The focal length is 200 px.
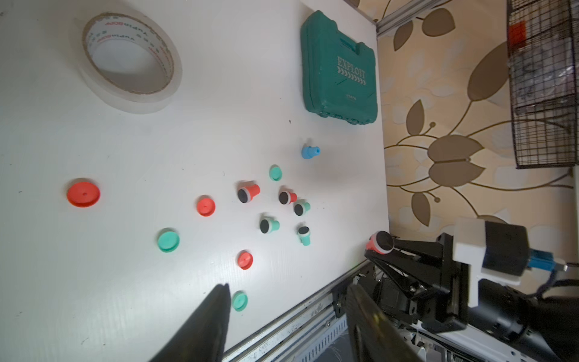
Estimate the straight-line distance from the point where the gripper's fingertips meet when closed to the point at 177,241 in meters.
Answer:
0.245

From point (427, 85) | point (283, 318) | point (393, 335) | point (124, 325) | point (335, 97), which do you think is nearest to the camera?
point (393, 335)

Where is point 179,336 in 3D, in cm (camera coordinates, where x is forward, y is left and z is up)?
(6.4, 3.5, -4.7)

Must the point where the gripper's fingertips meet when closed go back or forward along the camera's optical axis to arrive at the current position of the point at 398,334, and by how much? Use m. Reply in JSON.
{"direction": "back", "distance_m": 0.031}

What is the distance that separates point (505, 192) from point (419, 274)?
51.9 cm

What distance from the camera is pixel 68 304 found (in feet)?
0.709

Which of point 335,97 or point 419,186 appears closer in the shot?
point 335,97

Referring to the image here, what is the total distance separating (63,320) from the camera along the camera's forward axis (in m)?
0.214

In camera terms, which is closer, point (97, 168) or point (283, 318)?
point (97, 168)

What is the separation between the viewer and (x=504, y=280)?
7.13 inches

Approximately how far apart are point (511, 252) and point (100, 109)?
17.25 inches

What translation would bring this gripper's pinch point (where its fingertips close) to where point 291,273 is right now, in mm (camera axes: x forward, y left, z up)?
(319, -5, -127)

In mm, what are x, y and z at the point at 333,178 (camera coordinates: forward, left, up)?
(513, -114, 4)

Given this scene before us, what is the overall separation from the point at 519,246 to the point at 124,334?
420mm

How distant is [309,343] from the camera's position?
434mm

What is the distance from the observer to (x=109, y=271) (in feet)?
0.781

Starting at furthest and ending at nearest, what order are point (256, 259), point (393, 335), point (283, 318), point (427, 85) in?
point (427, 85) → point (283, 318) → point (256, 259) → point (393, 335)

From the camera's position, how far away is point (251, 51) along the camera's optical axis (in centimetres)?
37.1

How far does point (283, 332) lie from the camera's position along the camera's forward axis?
1.300 ft

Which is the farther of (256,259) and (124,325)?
(256,259)

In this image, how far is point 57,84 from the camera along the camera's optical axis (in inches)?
8.54

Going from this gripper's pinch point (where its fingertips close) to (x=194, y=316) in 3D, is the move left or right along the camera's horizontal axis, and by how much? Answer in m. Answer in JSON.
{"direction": "left", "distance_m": 0.034}

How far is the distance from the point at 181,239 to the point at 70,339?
0.445 ft

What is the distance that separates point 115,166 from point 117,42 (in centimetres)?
14.4

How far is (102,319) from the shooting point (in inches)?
9.17

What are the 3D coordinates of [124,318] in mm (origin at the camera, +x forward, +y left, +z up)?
(245, 201, -157)

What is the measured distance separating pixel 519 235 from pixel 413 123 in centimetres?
61.3
